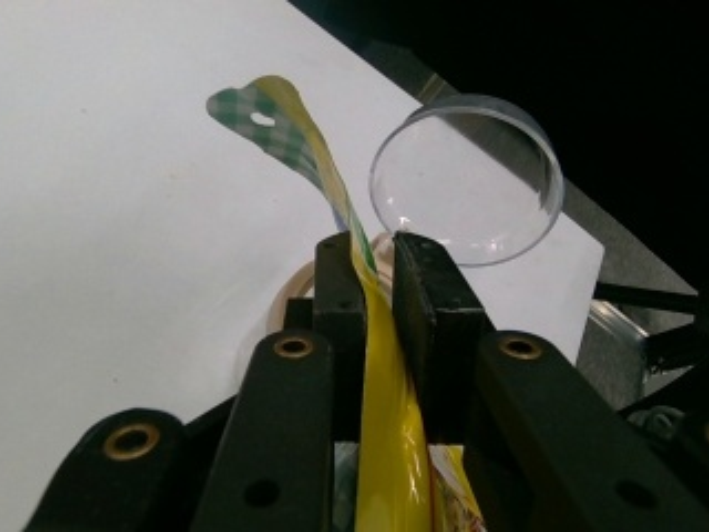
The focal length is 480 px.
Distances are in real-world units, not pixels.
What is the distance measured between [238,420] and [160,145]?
0.999ft

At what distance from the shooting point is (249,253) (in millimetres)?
315

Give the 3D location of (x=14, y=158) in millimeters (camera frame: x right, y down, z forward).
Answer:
(-204, -65, 276)

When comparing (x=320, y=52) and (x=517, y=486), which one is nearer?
(x=517, y=486)

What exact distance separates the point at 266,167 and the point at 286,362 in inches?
11.65

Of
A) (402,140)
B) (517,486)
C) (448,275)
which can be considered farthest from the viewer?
(402,140)

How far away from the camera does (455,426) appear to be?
0.281 feet

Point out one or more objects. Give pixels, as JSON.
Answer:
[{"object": "clear bowl", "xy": [468, 176]}]

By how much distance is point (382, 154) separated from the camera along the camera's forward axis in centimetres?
20.2

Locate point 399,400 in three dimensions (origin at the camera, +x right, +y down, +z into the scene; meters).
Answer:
(0.008, 0.024, 0.086)

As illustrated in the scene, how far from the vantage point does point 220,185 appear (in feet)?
1.07

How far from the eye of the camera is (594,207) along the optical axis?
4.935ft

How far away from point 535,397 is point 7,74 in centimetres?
36.6

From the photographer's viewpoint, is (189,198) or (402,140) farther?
(189,198)

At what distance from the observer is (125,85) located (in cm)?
32.8

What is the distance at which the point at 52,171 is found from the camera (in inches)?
11.12

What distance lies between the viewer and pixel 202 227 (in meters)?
0.31

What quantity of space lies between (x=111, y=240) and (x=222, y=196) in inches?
3.06
